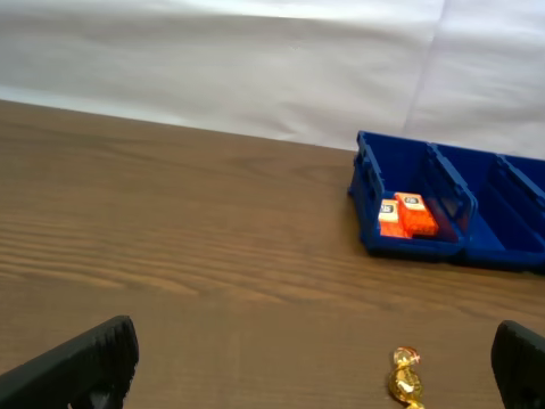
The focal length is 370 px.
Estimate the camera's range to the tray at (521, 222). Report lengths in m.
0.423 meters
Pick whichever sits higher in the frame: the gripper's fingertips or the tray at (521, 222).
The tray at (521, 222)
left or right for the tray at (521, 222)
Right
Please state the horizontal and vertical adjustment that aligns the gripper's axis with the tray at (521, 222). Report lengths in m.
Right: 0.228 meters, down: 0.132 meters
